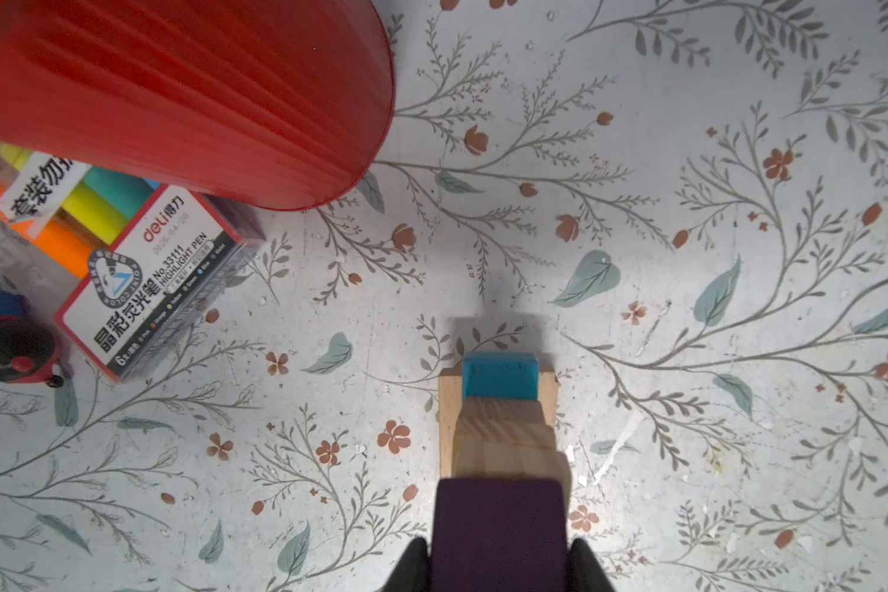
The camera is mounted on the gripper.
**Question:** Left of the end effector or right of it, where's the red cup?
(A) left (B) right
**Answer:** (A)

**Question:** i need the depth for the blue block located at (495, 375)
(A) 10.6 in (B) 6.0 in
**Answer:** (B)

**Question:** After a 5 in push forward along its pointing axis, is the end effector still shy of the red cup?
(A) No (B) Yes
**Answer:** (A)

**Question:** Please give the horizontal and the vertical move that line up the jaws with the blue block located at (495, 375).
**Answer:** 0.0 in to the left, 0.2 in up

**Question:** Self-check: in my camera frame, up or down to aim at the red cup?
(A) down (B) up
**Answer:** (B)

